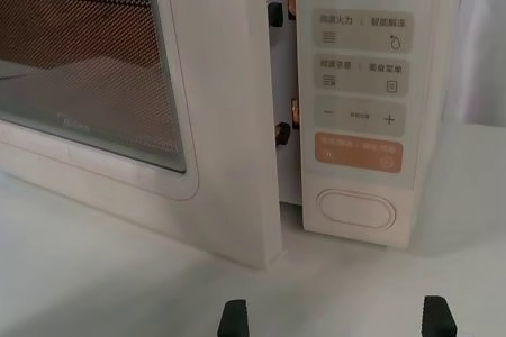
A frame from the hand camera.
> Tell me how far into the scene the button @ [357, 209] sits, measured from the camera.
It's 31.5 cm away.
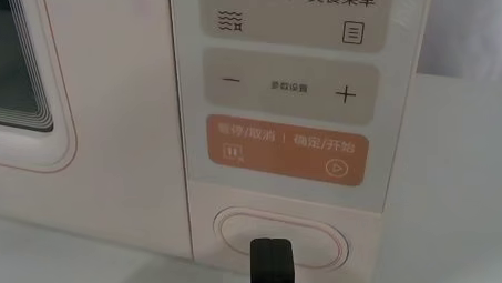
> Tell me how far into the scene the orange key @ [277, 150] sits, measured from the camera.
It's 16.0 cm away.
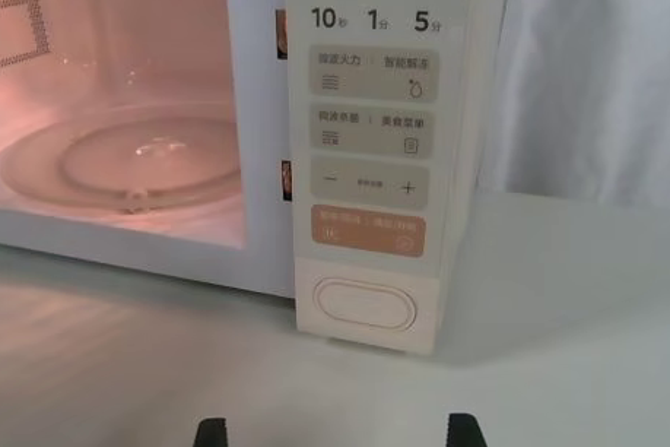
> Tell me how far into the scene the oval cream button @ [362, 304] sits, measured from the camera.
It's 31.7 cm away.
